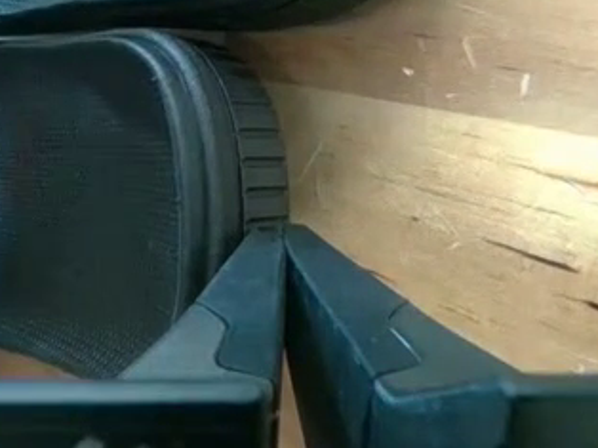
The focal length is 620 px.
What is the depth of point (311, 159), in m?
0.12
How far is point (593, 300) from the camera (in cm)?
8.6
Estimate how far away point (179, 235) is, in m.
0.12
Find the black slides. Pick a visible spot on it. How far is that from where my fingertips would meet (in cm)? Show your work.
Where the fingertips would meet: pixel (285, 250), depth ≈ 10.9 cm
Black slides: pixel (8, 203), depth ≈ 16.0 cm
Ahead = object depth - fingertip depth = 16.0 - 10.9 = 5.1 cm
Right of the fingertips ≈ -6.7 cm
Down from the fingertips ≈ -0.4 cm
Straight-line distance = √(ahead² + right² + down²) = √(5.1² + (-6.7)² + (-0.4)²) = 8.4 cm
